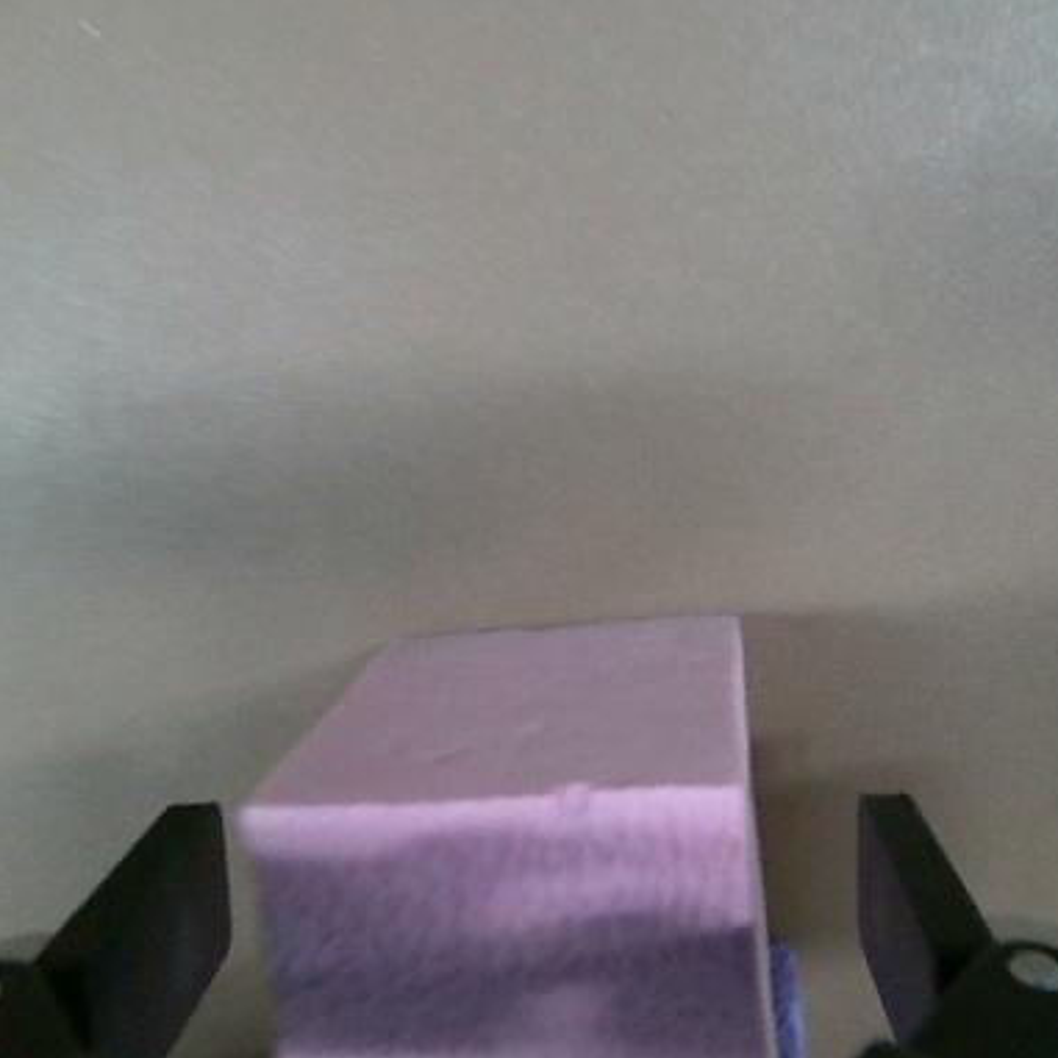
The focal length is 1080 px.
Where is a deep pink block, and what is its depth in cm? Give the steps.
Position in the image: (504, 848)
Edges: (263, 883), (756, 848)
Apparent size = sqrt((756 - 263)**2 + (883 - 848)**2) = 494 px
True size ~ 5.8 cm
Depth = focal length * true size / apparent size = 1080 * 5.8 / 494 = 12.7 cm
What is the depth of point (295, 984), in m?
0.127
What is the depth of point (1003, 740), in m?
0.180
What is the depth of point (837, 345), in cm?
17.4
